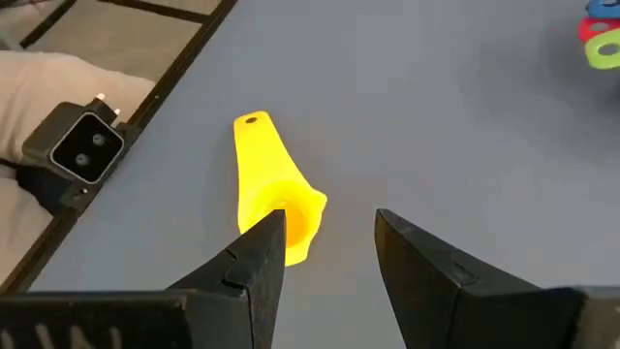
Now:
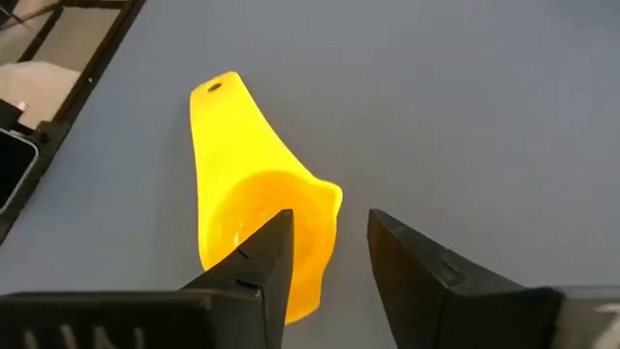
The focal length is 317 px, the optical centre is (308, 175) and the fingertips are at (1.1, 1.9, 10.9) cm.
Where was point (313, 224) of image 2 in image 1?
[306, 217]
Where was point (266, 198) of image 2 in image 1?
[280, 197]
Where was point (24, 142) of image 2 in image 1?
[114, 137]
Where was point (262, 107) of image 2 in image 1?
[283, 138]
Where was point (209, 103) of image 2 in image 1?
[247, 130]
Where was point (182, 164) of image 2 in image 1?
[224, 169]
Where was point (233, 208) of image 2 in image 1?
[259, 202]
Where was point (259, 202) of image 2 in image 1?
[275, 199]
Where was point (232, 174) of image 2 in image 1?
[261, 179]
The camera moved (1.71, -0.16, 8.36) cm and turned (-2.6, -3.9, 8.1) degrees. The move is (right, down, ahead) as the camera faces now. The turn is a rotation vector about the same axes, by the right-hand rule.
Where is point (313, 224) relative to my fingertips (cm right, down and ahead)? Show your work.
Match in image 1: (306, 217)
Lens distortion: small
Corrected for the turn = (306, 217) rotated by (2.6, 3.9, -8.1) degrees = (332, 201)
Parallax in y = 201 − 224 = -23 px
Pixels from centre = 201 − 175 = 26 px
Depth = (focal length × move down − pixels from centre × move ahead) / parallax = (317 × (-0.16) − 26 × 8.36) / (-23) = (-50.72 − 217.36) / (-23) = -268.08 / (-23) = 11.7 cm
Right of the camera = (x − centre x) × depth / focal length = (313 − 308) × 11.7 / 317 = 0.2 cm
Down from the camera = (y − centre y) × depth / focal length = (224 − 175) × 11.7 / 317 = 1.8 cm
Offset = (right, down, depth) − fingertips = (0.2, 1.8, 11.7) − (1.1, 1.9, 10.9) = (-0.9, -0.1, 0.8) cm
Between the fingers? maybe
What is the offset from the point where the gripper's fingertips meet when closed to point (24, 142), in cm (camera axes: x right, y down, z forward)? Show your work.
Match in image 1: (114, 137)
Lens distortion: small
Corrected for the turn = (114, 137) rotated by (2.6, 3.9, -8.1) degrees = (137, 149)
Parallax in x = 137 − 24 = 113 px
Pixels from centre = 137 − 308 = -171 px
Depth = (focal length × move right − pixels from centre × move ahead) / parallax = (317 × 1.71 − (-171) × 8.36) / 113 = (542.07 − (-1429.56)) / 113 = 1971.63 / 113 = 17.4 cm
Right of the camera ≈ -15.9 cm
Down from the camera ≈ -1.9 cm
Offset = (right, down, depth) − fingertips = (-15.9, -1.9, 17.4) − (1.1, 1.9, 10.9) = (-17.0, -3.8, 6.5) cm
Between the fingers? no
